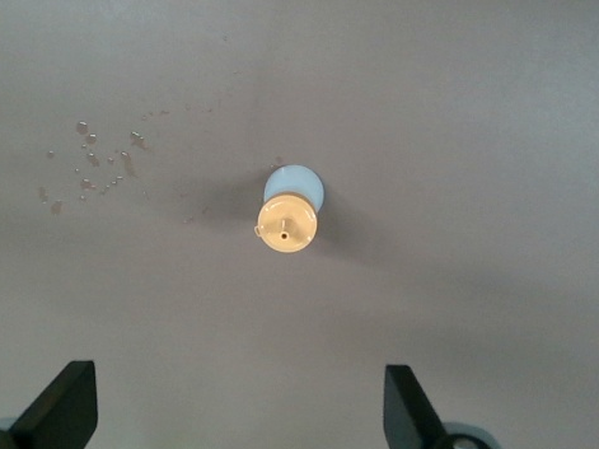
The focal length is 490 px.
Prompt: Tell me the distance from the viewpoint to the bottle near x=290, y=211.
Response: 43.6 centimeters

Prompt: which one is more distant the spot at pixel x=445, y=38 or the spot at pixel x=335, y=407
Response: the spot at pixel x=335, y=407

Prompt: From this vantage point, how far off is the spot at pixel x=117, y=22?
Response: 55.4 centimeters

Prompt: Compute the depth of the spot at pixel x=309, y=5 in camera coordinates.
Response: 54.5 centimeters

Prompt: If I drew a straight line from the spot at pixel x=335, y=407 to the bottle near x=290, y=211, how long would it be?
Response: 33.9 centimeters

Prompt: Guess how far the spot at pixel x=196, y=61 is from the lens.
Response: 56.2 centimeters

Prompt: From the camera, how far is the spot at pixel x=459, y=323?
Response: 62.6 centimeters

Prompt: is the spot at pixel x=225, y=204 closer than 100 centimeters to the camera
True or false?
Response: true

